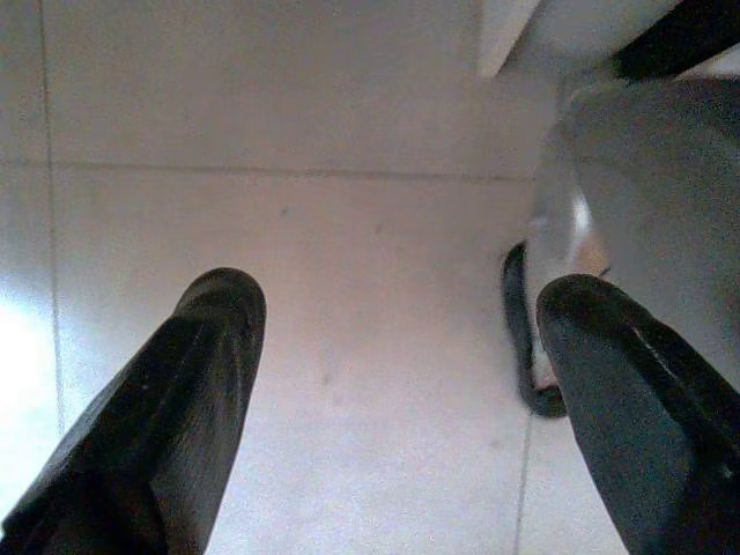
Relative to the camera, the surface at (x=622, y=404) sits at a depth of 7cm.
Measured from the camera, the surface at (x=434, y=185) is 53cm away.
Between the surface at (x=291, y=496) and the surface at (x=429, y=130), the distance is 46cm.
